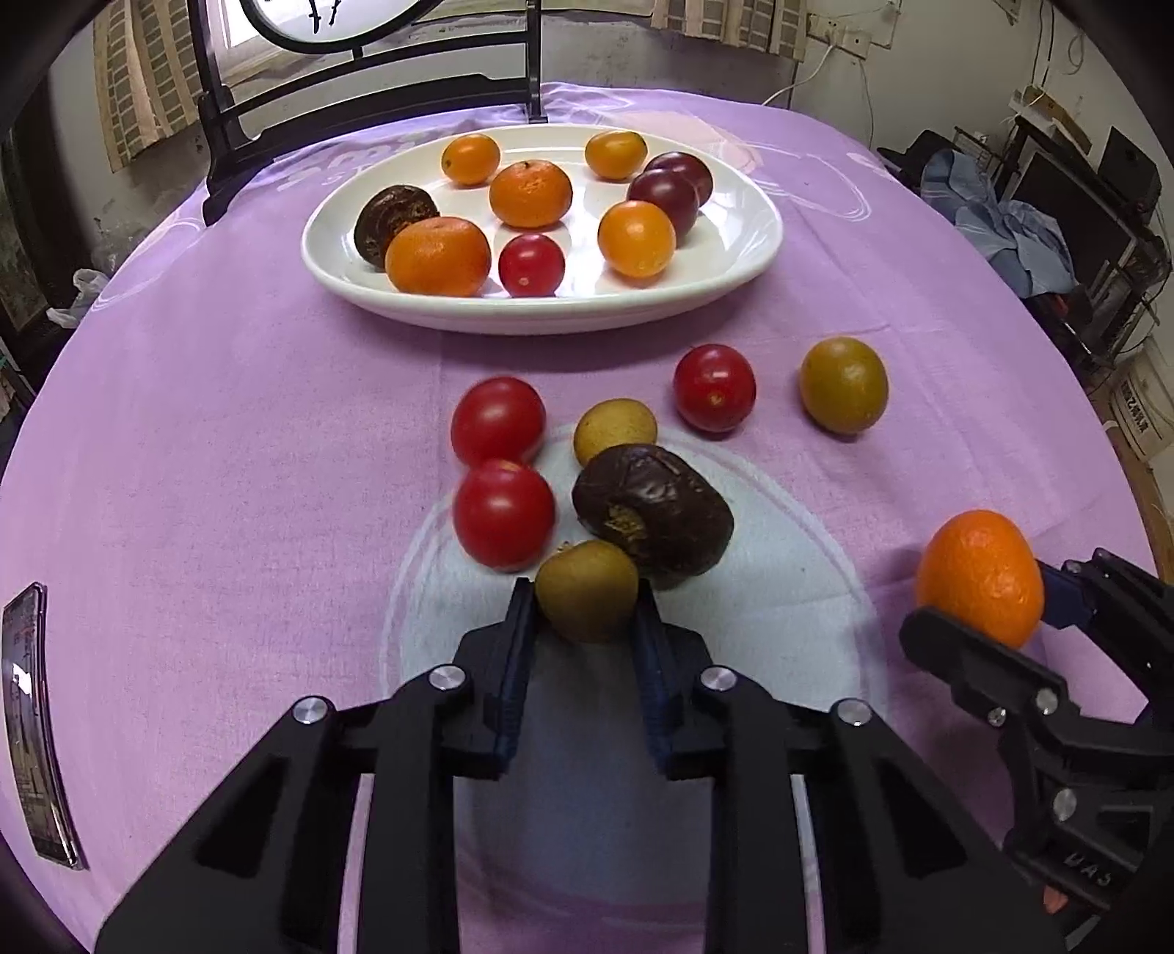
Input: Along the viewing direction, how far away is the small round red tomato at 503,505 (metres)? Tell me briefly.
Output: Looks like 0.116 m.
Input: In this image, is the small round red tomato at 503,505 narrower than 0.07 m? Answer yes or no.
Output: Yes
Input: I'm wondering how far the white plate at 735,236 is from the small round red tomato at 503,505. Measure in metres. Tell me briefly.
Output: Approximately 0.199 m.
